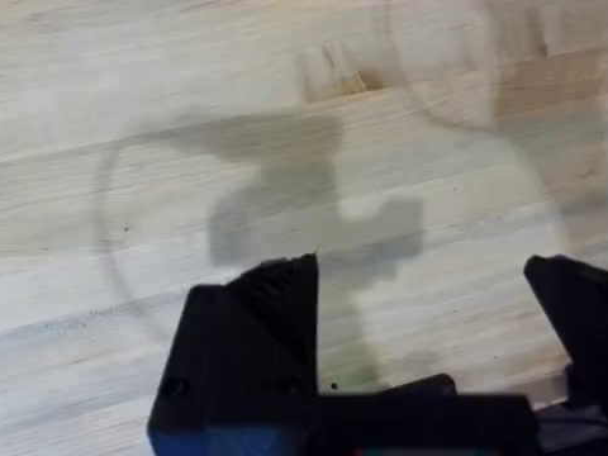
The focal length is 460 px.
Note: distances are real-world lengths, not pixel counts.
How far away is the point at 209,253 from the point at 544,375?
371 mm

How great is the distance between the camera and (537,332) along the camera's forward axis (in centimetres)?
47.4

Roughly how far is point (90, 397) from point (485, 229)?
1.323 ft

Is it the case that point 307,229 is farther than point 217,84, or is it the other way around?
point 307,229

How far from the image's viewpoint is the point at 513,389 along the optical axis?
0.480 meters

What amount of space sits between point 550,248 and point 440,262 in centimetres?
11.9

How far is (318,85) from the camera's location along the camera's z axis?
1.347 feet

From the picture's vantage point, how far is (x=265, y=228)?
0.422 meters

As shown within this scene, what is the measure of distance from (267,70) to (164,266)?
0.195 m

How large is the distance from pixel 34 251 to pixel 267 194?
20.3 cm

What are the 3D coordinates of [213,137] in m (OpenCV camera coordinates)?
(-0.079, -0.079, 0.405)

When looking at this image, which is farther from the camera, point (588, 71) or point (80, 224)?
point (588, 71)

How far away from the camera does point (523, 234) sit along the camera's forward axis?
456 millimetres

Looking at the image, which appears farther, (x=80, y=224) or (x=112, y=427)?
(x=112, y=427)

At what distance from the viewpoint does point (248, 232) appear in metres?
0.420

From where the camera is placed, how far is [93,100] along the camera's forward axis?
1.274ft

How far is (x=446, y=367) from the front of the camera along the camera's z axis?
46.6cm

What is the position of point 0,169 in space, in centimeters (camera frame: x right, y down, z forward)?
(-24.8, -4.8, 38.6)

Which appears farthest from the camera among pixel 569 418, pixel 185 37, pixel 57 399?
pixel 569 418

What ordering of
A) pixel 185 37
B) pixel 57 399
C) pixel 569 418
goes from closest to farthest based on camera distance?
pixel 185 37, pixel 57 399, pixel 569 418

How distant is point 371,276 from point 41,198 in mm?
298

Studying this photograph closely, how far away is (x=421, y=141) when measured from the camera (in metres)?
0.430

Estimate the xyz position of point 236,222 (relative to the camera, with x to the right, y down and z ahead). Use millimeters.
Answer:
(-61, -5, 417)
